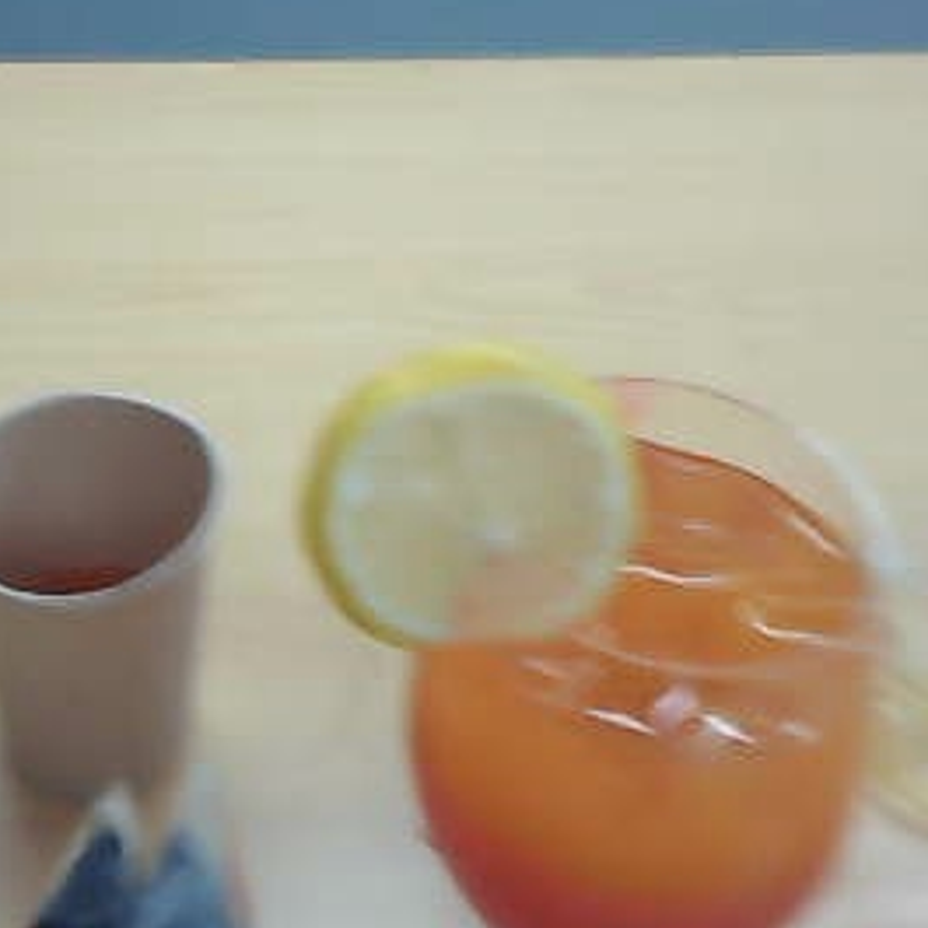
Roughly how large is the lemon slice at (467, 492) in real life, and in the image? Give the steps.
Physical span ≈ 5.1 cm
Opposite edges: (307, 501), (636, 484)
Span in pixels = √((636 - 307)² + (501 - 484)²) = 329 px
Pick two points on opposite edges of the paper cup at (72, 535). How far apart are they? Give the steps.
Physical span ≈ 10.8 cm
Opposite edges: (39, 788), (91, 392)
Span in pixels = √((91 - 39)² + (788 - 392)²) = 399 px
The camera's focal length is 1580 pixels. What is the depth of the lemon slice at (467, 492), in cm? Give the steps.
Distance = focal length · physical span / span in pixels = 1580 · 5.1 / 329 = 24.5 cm
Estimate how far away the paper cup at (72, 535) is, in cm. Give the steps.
Distance = focal length · physical span / span in pixels = 1580 · 10.8 / 399 = 42.8 cm
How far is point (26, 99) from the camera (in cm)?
75.0
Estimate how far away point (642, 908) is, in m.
0.246
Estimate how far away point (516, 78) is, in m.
0.779
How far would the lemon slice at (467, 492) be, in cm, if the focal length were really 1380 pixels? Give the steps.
Distance = focal length · physical span / span in pixels = 1380 · 5.1 / 329 = 21.4 cm
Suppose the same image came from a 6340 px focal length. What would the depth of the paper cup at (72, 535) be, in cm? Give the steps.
Distance = focal length · physical span / span in pixels = 6340 · 10.8 / 399 = 171.6 cm
